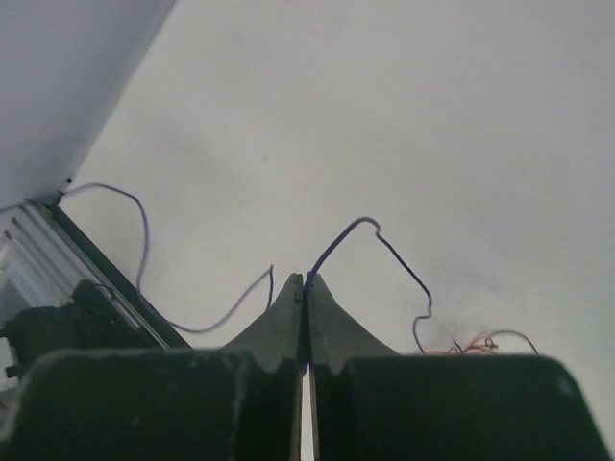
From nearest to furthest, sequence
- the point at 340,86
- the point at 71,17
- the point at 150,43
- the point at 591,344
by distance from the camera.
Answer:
the point at 591,344 → the point at 340,86 → the point at 71,17 → the point at 150,43

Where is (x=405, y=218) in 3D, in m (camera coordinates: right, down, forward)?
(0.112, -0.020, 0.435)

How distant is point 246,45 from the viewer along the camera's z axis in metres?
0.529

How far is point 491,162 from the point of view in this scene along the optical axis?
0.408 meters

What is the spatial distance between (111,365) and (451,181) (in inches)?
17.04

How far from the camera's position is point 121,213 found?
1.912ft

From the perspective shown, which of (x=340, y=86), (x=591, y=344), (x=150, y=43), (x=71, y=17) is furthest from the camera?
(x=150, y=43)

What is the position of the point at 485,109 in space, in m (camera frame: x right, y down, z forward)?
(0.197, -0.140, 0.414)

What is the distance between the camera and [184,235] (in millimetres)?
538

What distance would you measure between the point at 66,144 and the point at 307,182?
48.0 cm

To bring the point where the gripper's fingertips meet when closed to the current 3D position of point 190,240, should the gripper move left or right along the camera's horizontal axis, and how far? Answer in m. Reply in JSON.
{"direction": "left", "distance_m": 0.167}

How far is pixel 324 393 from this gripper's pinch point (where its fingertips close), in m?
0.103

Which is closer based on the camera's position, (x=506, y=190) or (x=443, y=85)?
(x=506, y=190)

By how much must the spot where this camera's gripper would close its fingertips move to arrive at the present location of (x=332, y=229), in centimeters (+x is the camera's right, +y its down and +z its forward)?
(3.0, -2.6, 31.5)

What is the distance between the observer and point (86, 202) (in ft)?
2.006

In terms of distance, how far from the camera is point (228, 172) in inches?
20.52

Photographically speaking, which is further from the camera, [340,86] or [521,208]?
[340,86]

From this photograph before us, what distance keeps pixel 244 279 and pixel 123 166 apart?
281 mm

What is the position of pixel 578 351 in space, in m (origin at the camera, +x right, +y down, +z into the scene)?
(0.268, 0.115, 0.368)

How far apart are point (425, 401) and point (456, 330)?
0.416 meters

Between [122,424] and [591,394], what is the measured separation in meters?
0.462

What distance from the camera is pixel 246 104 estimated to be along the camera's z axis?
521mm

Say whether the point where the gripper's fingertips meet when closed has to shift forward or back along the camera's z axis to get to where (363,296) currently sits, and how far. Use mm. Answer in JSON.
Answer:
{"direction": "forward", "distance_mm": 295}

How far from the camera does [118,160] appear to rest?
1.949 feet

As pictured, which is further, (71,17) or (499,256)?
(71,17)

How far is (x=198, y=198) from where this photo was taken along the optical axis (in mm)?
535

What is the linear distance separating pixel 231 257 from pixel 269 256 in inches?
2.26
